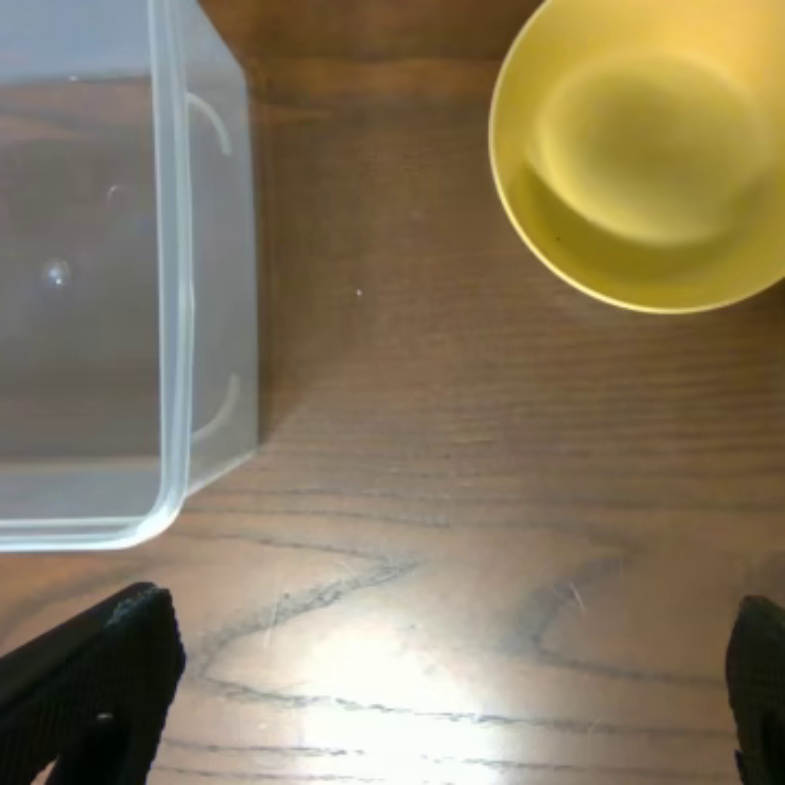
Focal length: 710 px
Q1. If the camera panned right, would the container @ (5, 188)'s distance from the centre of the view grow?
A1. yes

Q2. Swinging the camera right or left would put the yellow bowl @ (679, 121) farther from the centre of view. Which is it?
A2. left

